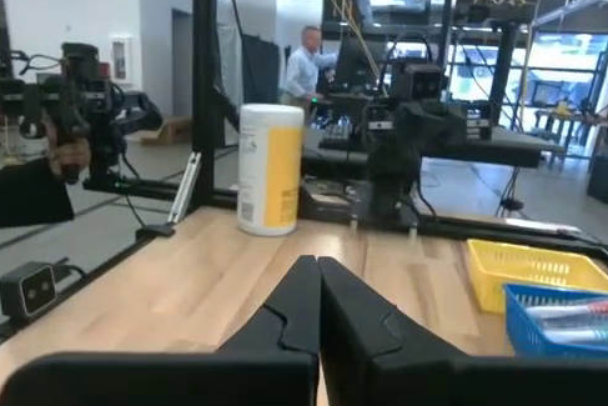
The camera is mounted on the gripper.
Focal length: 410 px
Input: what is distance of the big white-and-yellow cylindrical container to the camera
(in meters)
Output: 0.657
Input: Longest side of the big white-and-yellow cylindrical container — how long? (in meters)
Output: 0.216
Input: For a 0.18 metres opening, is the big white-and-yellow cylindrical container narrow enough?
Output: yes
